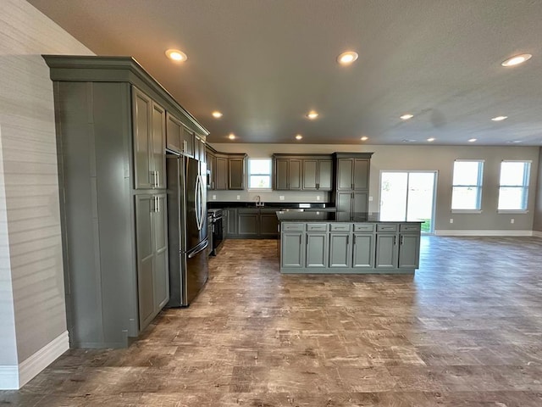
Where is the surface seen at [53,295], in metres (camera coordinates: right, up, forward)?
(-1.71, -0.73, 1.89)

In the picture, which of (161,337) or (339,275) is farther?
(339,275)

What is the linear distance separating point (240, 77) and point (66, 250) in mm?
2400

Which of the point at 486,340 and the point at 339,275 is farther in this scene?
the point at 339,275

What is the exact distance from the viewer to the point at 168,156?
2496 millimetres

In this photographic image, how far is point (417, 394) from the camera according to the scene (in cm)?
162

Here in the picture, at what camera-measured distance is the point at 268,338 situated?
7.24 feet

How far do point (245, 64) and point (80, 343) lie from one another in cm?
298

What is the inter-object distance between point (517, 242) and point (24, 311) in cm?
952

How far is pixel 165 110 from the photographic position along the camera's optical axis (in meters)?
2.45

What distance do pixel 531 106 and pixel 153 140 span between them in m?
5.37

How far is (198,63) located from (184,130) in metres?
0.81

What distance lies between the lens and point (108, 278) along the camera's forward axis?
1984 millimetres

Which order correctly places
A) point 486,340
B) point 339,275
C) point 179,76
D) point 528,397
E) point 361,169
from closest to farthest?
point 528,397
point 486,340
point 179,76
point 339,275
point 361,169

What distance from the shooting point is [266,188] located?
703 centimetres

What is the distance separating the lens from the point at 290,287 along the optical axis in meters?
3.38

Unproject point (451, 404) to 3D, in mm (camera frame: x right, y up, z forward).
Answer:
(1165, -1296, 1542)

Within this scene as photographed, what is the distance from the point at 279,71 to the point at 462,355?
315 centimetres

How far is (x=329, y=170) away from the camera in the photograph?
6680mm

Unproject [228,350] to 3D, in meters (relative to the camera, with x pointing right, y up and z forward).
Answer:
(-0.37, -1.26, 2.05)

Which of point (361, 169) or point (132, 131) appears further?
point (361, 169)

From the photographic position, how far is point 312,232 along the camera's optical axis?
3.87m

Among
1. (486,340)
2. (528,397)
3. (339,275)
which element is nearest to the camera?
(528,397)
